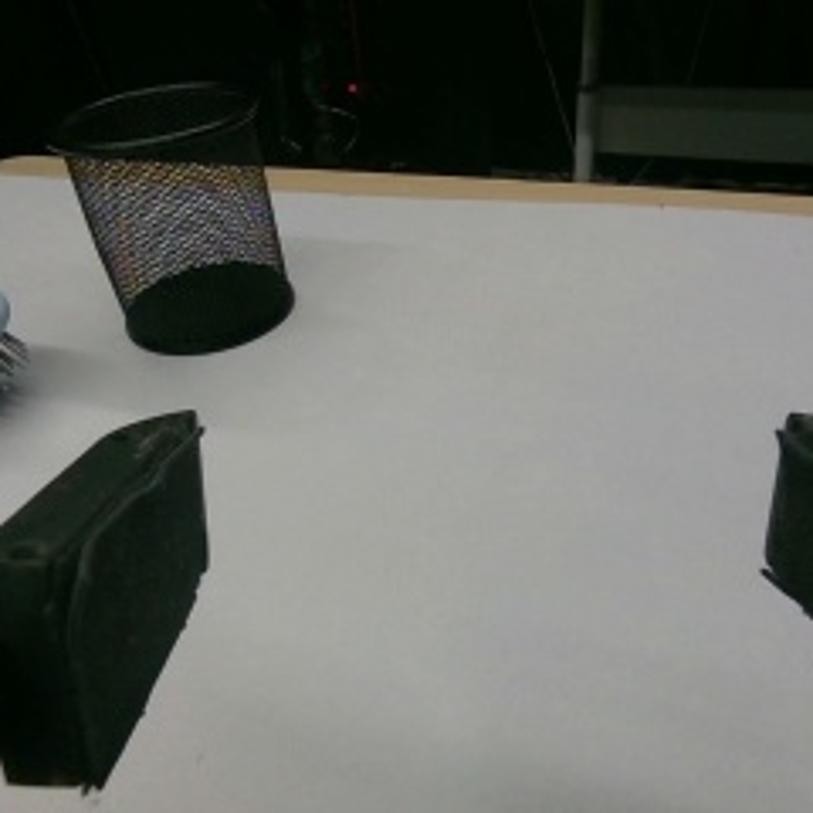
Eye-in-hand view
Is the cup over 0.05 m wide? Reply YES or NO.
YES.
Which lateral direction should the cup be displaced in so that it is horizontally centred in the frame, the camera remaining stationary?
Right.
